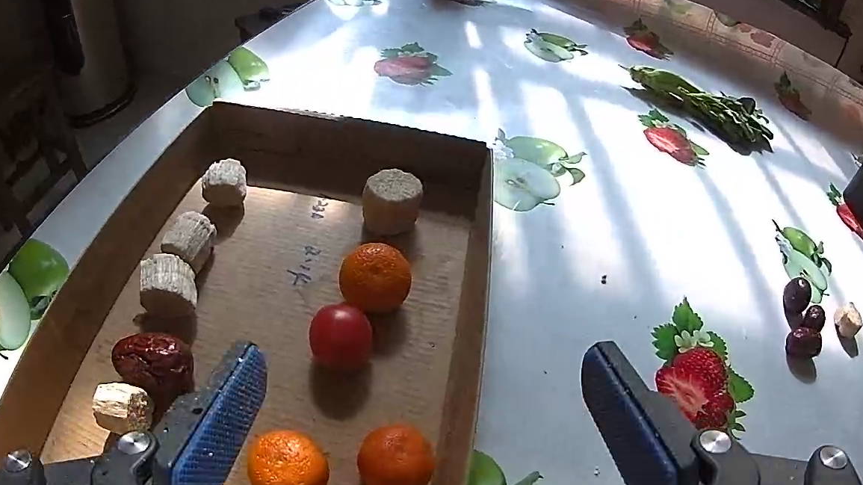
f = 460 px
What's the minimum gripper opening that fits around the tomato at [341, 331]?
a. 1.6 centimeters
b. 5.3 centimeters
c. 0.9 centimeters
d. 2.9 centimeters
d
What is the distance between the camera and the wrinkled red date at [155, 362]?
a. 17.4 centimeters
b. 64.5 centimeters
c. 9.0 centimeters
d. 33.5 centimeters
a
